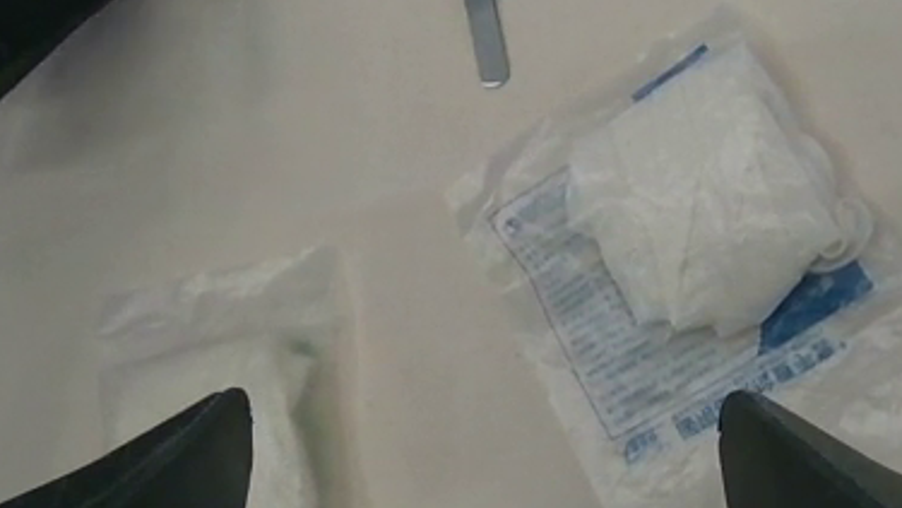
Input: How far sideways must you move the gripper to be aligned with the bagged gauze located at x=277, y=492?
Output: left by 6.3 centimetres
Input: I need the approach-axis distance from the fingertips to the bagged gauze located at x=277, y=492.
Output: 5.6 centimetres
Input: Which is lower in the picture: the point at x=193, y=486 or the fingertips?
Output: the point at x=193, y=486
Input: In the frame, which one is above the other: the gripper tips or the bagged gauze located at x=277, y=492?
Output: the gripper tips
